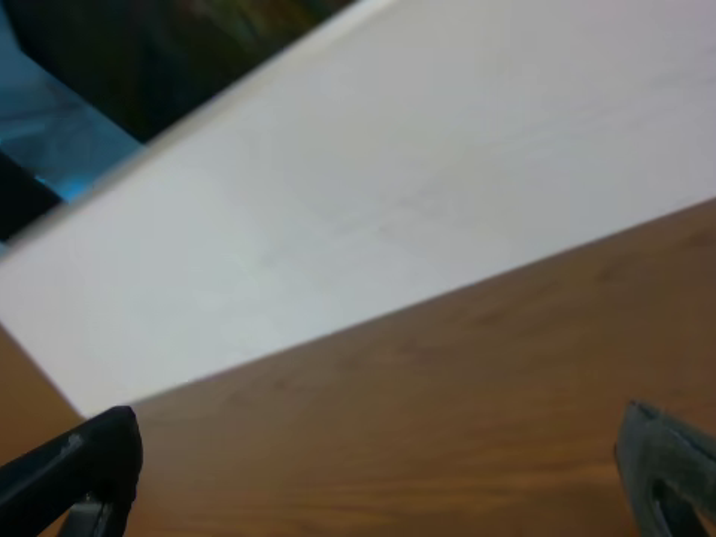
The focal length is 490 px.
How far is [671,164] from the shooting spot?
0.493 m

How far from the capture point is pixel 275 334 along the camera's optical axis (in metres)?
0.762

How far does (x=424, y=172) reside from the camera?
57.5 centimetres

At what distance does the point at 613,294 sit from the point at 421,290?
252mm

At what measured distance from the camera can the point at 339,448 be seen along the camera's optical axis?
1.554 feet

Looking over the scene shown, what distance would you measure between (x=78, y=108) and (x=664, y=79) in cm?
81.9

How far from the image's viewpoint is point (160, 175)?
27.28 inches

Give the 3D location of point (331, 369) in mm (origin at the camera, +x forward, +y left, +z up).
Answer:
(631, 33, -131)

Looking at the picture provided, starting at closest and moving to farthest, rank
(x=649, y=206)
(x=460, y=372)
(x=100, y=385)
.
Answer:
(x=460, y=372), (x=649, y=206), (x=100, y=385)

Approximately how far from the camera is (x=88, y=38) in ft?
2.396

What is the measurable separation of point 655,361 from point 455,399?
0.554ft

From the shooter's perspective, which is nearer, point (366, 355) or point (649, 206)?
point (649, 206)

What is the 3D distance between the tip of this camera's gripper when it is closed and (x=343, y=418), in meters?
0.440

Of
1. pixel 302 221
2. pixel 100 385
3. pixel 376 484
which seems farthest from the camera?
pixel 100 385

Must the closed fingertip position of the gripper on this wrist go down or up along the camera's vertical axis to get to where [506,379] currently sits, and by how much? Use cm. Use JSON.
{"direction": "down", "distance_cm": 6.5}

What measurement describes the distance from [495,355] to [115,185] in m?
0.593

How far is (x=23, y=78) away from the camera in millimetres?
800

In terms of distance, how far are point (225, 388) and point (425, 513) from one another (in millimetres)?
493

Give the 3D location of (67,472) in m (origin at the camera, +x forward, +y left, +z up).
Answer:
(0.075, 0.045, -0.031)

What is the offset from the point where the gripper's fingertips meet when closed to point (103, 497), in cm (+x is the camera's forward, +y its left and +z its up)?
(-0.9, 4.8, -0.6)

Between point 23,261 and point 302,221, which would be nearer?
point 302,221

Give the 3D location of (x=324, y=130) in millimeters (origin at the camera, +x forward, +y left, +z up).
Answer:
(589, 40, 168)

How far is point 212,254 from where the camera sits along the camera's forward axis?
72.6 cm

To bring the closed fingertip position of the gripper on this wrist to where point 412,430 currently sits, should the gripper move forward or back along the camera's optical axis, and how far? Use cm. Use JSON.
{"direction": "forward", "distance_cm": 34.5}

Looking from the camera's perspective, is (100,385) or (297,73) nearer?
(297,73)

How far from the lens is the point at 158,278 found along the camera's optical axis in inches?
30.73

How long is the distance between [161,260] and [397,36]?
19.18 inches
